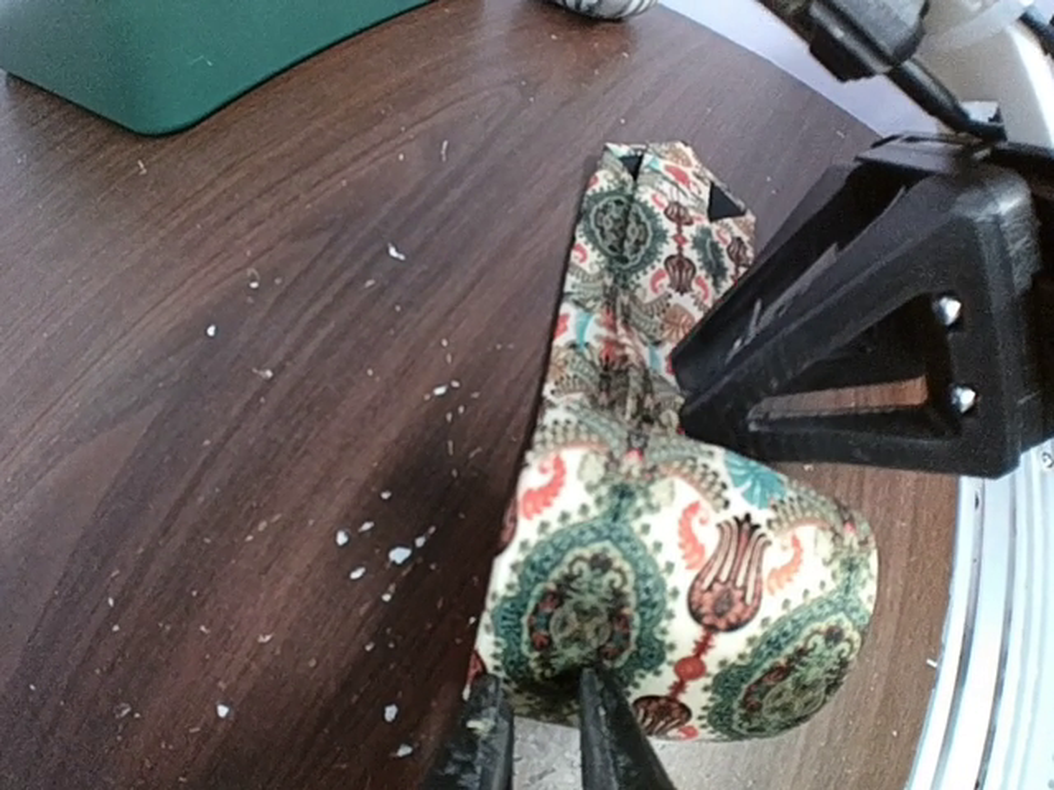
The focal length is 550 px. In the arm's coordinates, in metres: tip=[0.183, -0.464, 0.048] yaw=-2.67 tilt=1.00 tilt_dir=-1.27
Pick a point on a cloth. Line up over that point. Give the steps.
Cloth: at (661, 558)
Going straight down, the gripper lands at: (547, 693)
Offset right in the image ≈ 0.008 m
Offset up in the image ≈ 0.017 m
Image right, in the arm's axes = (cos(yaw), sin(yaw)) = (cos(-2.67), sin(-2.67)) = (-0.891, -0.454)
Image up, in the arm's axes = (-sin(yaw), cos(yaw)) = (0.454, -0.891)
Move = offset right × image right + offset up × image up = 0.008 × (-0.891, -0.454) + 0.017 × (0.454, -0.891) = (0.001, -0.019) m
New position = tip + move = (0.183, -0.464) + (0.001, -0.019) = (0.184, -0.483) m
Distance to move = √(0.001² + (-0.019)²) = 0.019 m
Lined up before the move (within 0.02 m)? 0.019 < 0.02, so yes
